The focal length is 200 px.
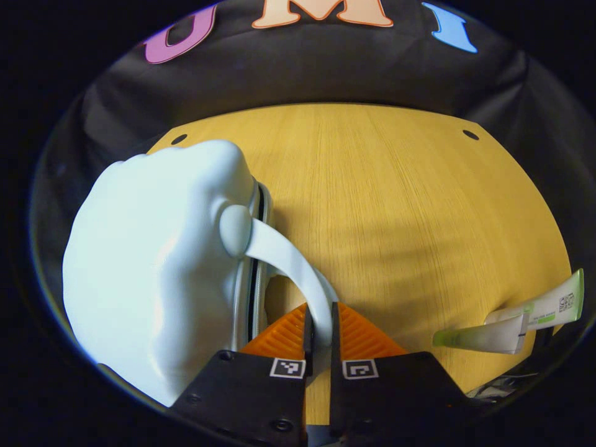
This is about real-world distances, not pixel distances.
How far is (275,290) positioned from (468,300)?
0.235 meters

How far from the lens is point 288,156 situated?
34.1 centimetres

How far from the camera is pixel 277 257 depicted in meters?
0.136

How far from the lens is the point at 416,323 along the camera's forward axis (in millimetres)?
161

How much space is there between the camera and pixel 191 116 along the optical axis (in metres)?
0.514

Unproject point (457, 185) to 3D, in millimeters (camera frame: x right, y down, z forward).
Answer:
(273, -79, 258)

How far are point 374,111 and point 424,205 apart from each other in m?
0.358

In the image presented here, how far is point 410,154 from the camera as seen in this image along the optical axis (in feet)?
1.018

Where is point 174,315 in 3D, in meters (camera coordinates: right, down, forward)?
(-0.077, 0.060, 0.091)

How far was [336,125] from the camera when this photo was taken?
15.24 inches

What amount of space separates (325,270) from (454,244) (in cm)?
18.0

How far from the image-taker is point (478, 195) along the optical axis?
240mm

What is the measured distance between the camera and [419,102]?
0.412 meters

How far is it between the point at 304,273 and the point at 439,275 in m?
0.175

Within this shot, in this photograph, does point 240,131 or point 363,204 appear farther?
point 240,131

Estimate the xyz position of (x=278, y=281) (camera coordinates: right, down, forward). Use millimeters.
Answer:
(-23, 71, 207)

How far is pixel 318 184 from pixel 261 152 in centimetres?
15.2

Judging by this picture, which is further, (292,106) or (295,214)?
(292,106)

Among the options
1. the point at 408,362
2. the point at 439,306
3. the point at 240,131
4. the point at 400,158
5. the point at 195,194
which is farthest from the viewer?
the point at 240,131

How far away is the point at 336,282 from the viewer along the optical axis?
205 mm

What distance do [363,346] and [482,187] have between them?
38.5 centimetres

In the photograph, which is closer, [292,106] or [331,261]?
[331,261]

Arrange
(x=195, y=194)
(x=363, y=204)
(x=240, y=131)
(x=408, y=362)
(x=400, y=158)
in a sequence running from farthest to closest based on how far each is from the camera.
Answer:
(x=240, y=131), (x=400, y=158), (x=363, y=204), (x=195, y=194), (x=408, y=362)
